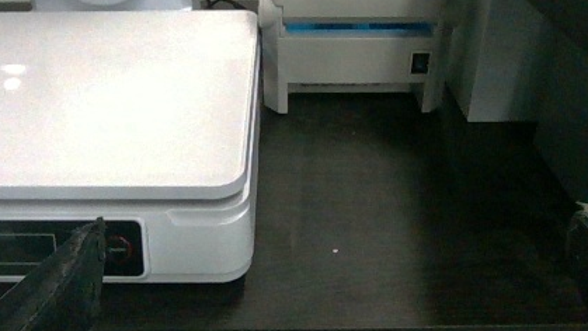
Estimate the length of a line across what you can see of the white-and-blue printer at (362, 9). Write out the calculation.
True size ≈ 17.1 cm
Endpoints: (258, 11), (448, 9)
Apparent size = √((448 - 258)² + (11 - 9)²) = 190 px
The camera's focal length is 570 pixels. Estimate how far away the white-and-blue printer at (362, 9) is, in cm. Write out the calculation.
Distance = focal length · true size / apparent size = 570 · 17.1 / 190 = 51.3 cm
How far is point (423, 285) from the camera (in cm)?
37.5
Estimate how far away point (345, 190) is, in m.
0.463
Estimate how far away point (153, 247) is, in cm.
33.6
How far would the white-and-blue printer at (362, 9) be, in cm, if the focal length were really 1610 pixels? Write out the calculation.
Distance = focal length · true size / apparent size = 1610 · 17.1 / 190 = 144.9 cm
